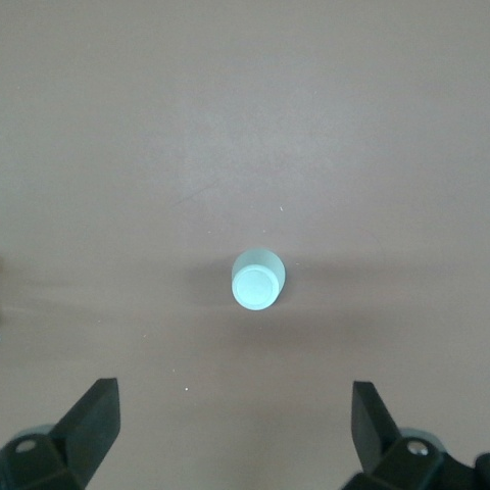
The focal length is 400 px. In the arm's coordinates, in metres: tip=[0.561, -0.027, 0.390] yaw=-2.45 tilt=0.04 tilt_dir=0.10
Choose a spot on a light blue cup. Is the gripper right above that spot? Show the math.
Light blue cup: pixel (257, 271)
Where the gripper would land: (263, 272)
Error right in the image ≈ -0.007 m
Error up in the image ≈ 0.002 m
Image right, in the arm's axes = (cos(yaw), sin(yaw)) = (cos(-2.45), sin(-2.45)) = (-0.770, -0.638)
Image up, in the arm's axes = (-sin(yaw), cos(yaw)) = (0.638, -0.770)
Move = error right × image right + error up × image up = -0.007 × (-0.770, -0.638) + 0.002 × (0.638, -0.770) = (0.007, 0.003) m
New position = tip + move = (0.561, -0.027) + (0.007, 0.003) = (0.568, -0.024) m
Distance to move = √(0.007² + 0.003²) = 0.008 m
Lined up (within 0.02 m)? 0.008 < 0.02, so yes
